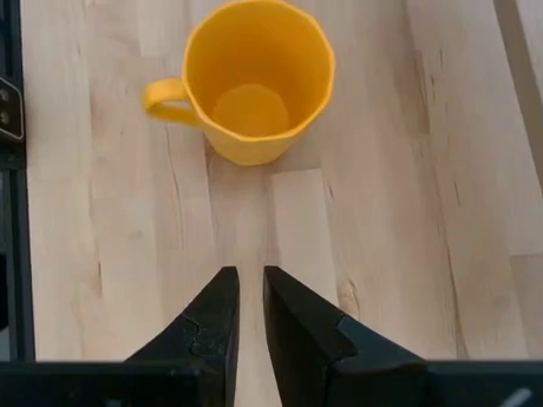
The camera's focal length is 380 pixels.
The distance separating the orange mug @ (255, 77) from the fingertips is 9.1 in.
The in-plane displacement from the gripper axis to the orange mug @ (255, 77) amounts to 0.7 in right and 2.1 in up.
